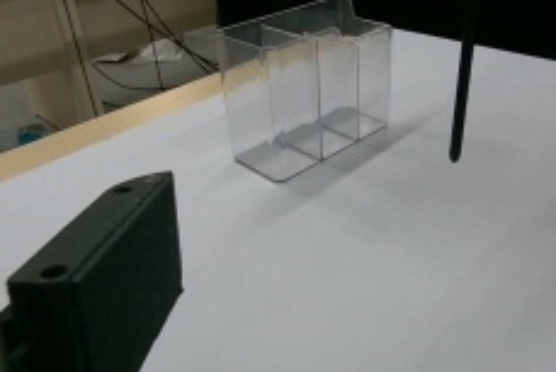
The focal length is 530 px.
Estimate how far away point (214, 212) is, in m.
0.35
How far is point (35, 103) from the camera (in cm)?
202.0
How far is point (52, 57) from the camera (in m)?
1.50
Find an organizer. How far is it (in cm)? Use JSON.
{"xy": [304, 86], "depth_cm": 35.9}
